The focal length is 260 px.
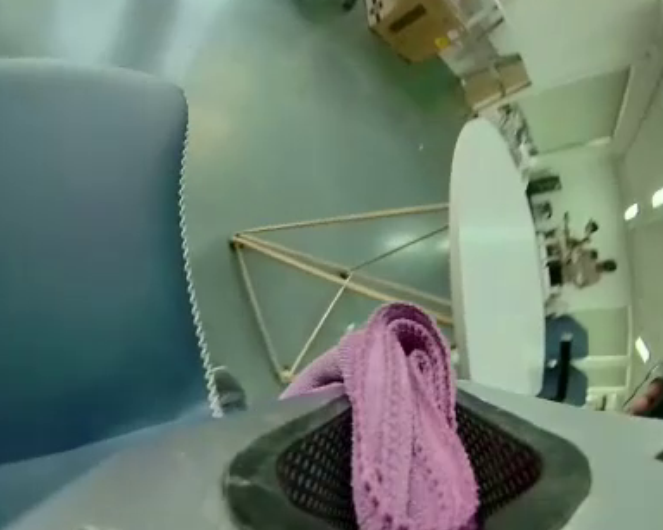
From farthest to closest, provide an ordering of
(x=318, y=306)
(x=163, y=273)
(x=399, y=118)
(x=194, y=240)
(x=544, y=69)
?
(x=544, y=69) → (x=399, y=118) → (x=318, y=306) → (x=194, y=240) → (x=163, y=273)

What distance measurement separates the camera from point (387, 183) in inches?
50.02

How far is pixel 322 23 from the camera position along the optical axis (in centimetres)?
105.2

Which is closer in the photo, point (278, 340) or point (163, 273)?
point (163, 273)

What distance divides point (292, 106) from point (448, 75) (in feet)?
7.346

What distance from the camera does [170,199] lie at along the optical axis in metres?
0.286

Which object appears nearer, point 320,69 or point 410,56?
point 320,69

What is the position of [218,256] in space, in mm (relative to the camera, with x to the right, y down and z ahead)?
(-315, -22, 733)

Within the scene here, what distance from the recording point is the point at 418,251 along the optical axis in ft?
4.521

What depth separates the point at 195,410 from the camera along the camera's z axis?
10.23 inches

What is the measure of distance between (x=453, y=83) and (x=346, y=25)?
167.0 centimetres

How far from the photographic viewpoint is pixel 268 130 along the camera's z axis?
86.6 cm

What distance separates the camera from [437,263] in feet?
4.980

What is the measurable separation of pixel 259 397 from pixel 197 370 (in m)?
0.545

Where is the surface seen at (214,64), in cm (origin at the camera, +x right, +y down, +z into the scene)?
(-42.4, -65.0, 74.6)

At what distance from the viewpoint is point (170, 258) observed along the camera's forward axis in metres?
0.280

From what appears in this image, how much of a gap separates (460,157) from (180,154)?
0.316 metres

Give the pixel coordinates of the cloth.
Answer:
(404, 447)
